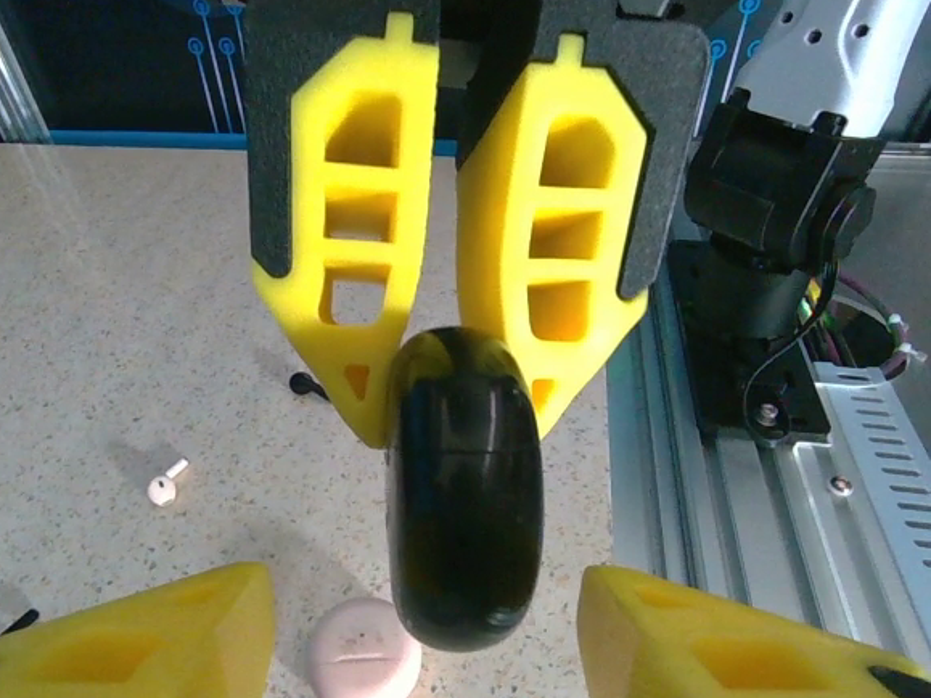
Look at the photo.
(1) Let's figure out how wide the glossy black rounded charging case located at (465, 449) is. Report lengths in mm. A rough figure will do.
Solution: 20 millimeters
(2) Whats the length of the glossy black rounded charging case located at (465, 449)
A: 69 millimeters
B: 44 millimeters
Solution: B
